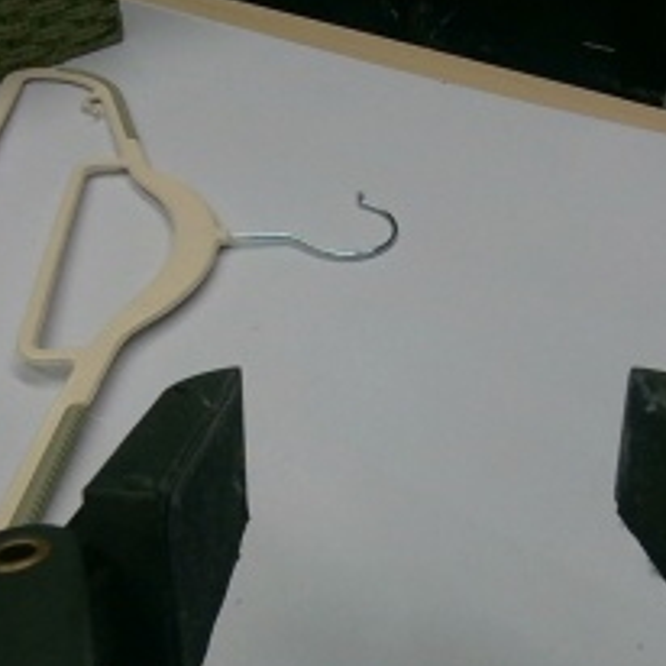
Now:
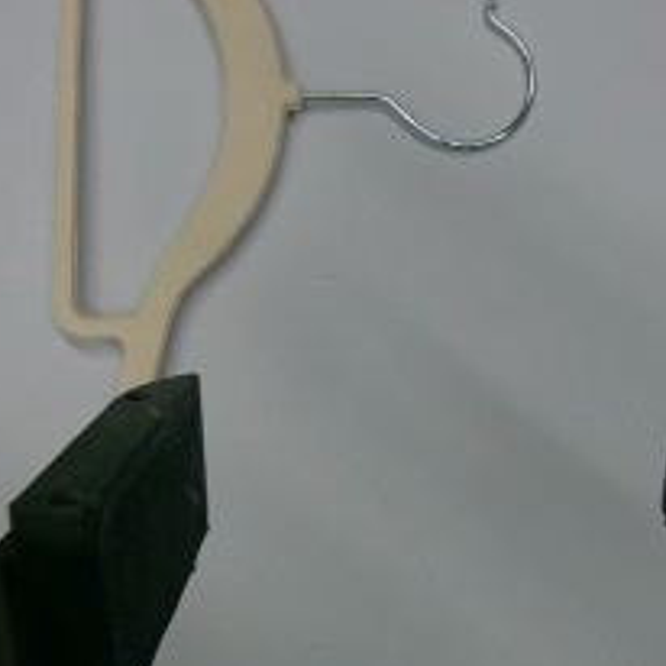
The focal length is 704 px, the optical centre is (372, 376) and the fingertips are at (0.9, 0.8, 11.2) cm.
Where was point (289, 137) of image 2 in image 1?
[219, 260]
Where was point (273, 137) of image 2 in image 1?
[208, 254]
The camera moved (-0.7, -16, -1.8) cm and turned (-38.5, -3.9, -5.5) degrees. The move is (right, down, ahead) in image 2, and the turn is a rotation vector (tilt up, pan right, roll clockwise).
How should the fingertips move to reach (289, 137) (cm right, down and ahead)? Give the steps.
Same point in image 1: (219, 260)
Lens distortion: small
Without the rotation = (219, 260) rotated by (38.5, 3.9, 5.5) degrees = (258, -416)
Parallax in y = -416 - 137 = -553 px
Pixels from centre = -416 - 376 = -792 px
Depth = (focal length × move down - pixels from centre × move ahead) / parallax = (704 × (-16) - (-792) × (-1.8)) / (-553) = (-11264 - 1425.6) / (-553) = -12689.6 / (-553) = 22.9 cm
Right of the camera = (x - centre x) × depth / focal length = (289 - 372) × 22.9 / 704 = -2.7 cm
Down from the camera = (y - centre y) × depth / focal length = (137 - 376) × 22.9 / 704 = -7.8 cm
From the fingertips = (right, down, depth) - fingertips = (-2.7, -7.8, 22.9) - (0.9, 0.8, 11.2) = (-3.6, -8.6, 11.7) cm
Would closing now pinch that exact spot? no
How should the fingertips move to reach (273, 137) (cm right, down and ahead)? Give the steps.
Same point in image 1: (208, 254)
Lens distortion: small
Without the rotation = (208, 254) rotated by (38.5, 3.9, 5.5) degrees = (242, -430)
Parallax in y = -430 - 137 = -567 px
Pixels from centre = -430 - 376 = -806 px
Depth = (focal length × move down - pixels from centre × move ahead) / parallax = (704 × (-16) - (-806) × (-1.8)) / (-567) = (-11264 - 1450.8) / (-567) = -12714.8 / (-567) = 22.4 cm
Right of the camera = (x - centre x) × depth / focal length = (273 - 372) × 22.4 / 704 = -3.1 cm
Down from the camera = (y - centre y) × depth / focal length = (137 - 376) × 22.4 / 704 = -7.6 cm
From the fingertips = (right, down, depth) - fingertips = (-3.1, -7.6, 22.4) - (0.9, 0.8, 11.2) = (-4.0, -8.4, 11.2) cm
Would closing now pinch that exact spot? no
